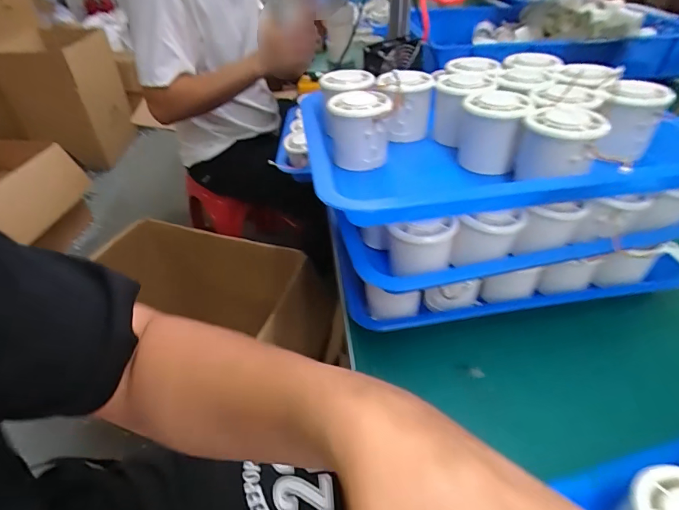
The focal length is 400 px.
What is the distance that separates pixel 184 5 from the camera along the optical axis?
0.784 meters

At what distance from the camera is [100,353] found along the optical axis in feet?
0.787

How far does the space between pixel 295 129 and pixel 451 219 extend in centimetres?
37.4

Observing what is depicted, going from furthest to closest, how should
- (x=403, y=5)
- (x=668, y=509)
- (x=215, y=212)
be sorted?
(x=215, y=212)
(x=403, y=5)
(x=668, y=509)

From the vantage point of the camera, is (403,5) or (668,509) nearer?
(668,509)

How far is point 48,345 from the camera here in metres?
0.219

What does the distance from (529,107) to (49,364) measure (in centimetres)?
38.2

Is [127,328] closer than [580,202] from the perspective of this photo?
Yes

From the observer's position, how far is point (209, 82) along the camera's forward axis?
827 mm

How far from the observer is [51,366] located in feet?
0.717

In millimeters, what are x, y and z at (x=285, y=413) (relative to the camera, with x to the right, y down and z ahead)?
(-24, 69, 175)

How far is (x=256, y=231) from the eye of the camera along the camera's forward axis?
48.97 inches

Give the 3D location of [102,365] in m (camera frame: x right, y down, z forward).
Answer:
(-0.141, 0.065, 0.239)

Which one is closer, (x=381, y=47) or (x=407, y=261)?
(x=407, y=261)

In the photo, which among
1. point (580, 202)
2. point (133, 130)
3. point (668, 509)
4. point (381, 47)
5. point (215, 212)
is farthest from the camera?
point (133, 130)

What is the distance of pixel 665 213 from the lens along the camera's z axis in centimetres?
35.3

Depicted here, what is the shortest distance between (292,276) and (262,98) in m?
0.502

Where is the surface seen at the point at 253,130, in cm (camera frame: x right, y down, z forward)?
(-23.0, -33.5, 108.3)

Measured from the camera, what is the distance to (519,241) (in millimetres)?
333

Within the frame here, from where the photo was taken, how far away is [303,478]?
460 millimetres

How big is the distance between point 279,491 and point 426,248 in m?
0.323

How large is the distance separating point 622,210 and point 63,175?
182.8 centimetres

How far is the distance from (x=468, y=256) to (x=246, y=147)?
860 mm
